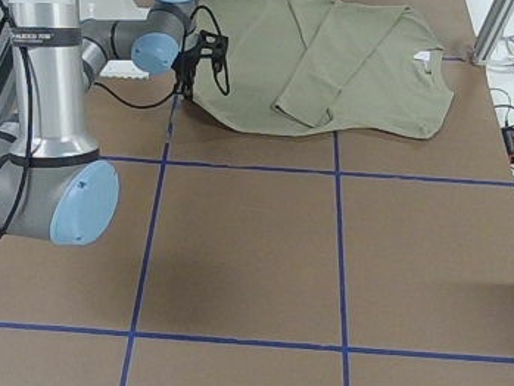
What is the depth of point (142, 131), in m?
1.311
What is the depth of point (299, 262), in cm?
110.9
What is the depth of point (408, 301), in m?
1.062
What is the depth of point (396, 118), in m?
1.312
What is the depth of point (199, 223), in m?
1.160
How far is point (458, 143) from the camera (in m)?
1.291
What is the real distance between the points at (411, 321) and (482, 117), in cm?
58.8
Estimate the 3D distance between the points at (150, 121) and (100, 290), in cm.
44.6
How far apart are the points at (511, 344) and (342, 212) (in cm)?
40.4
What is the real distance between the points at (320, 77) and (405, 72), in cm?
22.5
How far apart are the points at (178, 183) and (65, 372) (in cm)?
45.2
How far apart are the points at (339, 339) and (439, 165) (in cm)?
49.0
